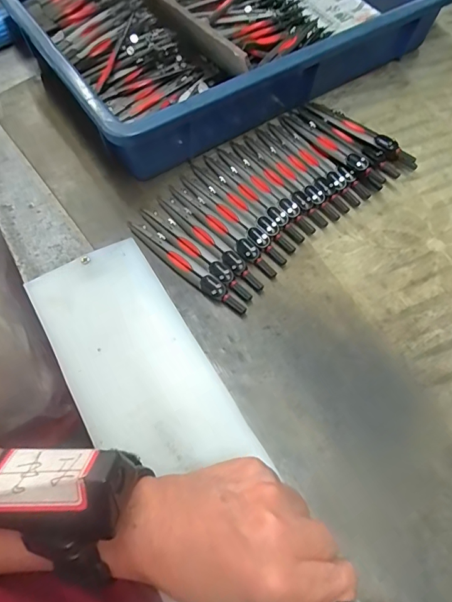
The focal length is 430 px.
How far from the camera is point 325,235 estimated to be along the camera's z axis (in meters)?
0.380

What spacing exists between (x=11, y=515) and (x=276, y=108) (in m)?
0.398

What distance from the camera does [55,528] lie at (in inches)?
8.07

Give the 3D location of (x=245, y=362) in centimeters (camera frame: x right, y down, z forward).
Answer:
(1.5, 4.6, 33.1)

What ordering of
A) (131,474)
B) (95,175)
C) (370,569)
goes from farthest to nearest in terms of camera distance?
(95,175), (370,569), (131,474)

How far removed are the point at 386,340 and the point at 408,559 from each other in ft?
0.468

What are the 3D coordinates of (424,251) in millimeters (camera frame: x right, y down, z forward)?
(177, -44, 377)

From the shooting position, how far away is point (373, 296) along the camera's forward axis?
35.8cm

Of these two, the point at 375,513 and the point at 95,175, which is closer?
the point at 375,513

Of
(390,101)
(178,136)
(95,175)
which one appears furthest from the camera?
(390,101)

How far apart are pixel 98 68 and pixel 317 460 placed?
0.418m

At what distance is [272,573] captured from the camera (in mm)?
218

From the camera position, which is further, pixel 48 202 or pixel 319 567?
pixel 48 202

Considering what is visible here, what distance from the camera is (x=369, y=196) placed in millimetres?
396

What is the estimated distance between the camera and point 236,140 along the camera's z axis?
1.401 ft

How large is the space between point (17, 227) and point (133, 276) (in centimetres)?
12.0

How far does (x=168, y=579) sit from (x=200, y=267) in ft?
0.680

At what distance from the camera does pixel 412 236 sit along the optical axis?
15.10 inches

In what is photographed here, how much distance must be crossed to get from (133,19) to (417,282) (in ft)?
1.253

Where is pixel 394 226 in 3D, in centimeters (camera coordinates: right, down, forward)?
(15.5, -6.9, 38.8)

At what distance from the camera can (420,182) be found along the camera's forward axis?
0.411 metres

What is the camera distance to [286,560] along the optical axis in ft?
0.727

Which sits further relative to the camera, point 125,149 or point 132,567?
point 125,149
